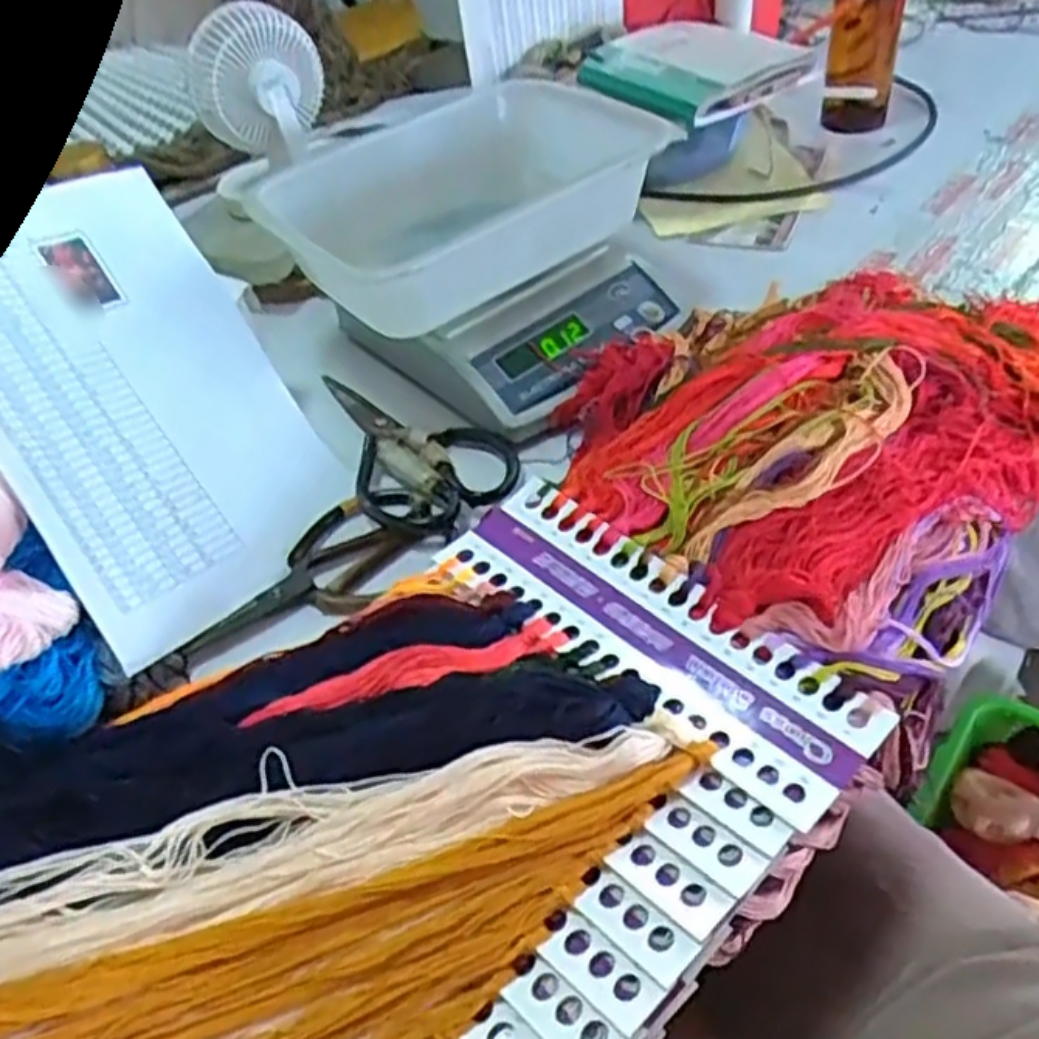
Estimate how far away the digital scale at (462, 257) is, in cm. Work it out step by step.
Edge pixels: (240, 201), (638, 201)
Actual size ≈ 30.2 cm
Size in pixels = 638 − 240 = 398 px
Focal length ≈ 910 px
Distance = focal length × actual size / size in pixels = 910 × 30.2 / 398 = 69.1 cm
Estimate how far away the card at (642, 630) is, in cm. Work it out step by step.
Edge pixels: (489, 509), (853, 779)
Actual size ≈ 23.7 cm
Size in pixels = √((853 − 489)² + (779 − 509)²) = 453 px
Distance = focal length × actual size / size in pixels = 910 × 23.7 / 453 = 47.6 cm
